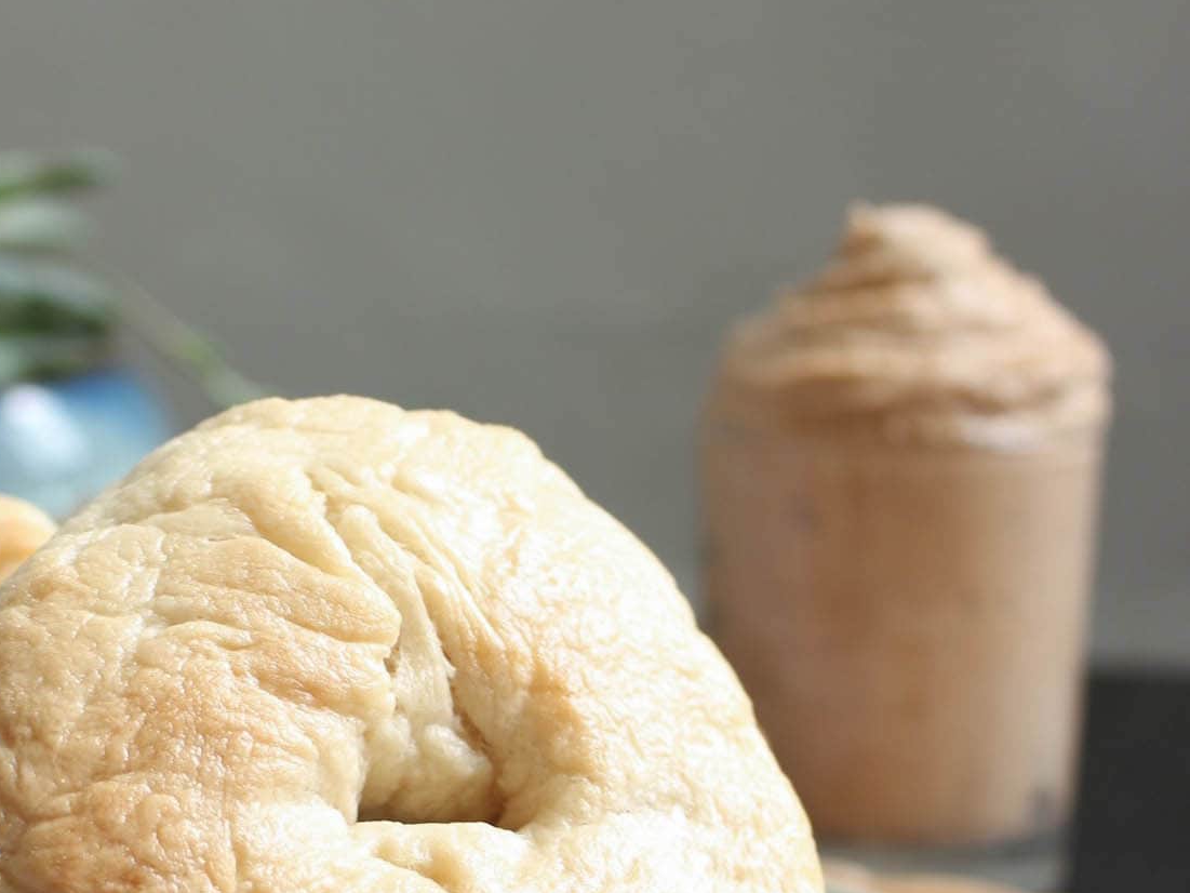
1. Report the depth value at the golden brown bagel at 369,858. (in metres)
Its depth is about 0.360 metres.
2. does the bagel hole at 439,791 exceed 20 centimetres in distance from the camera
yes
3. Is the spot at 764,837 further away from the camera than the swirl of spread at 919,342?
no
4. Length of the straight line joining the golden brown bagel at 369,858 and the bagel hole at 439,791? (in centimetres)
The distance is about 2.0 centimetres.
